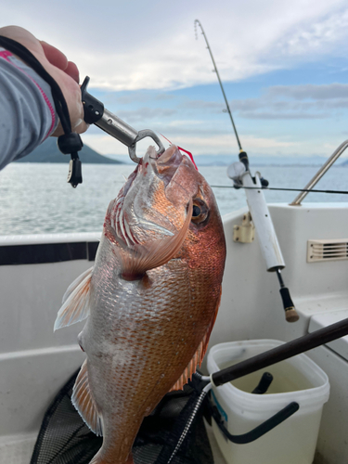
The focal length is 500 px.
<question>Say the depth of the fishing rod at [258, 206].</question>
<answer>approximately 2.31m</answer>
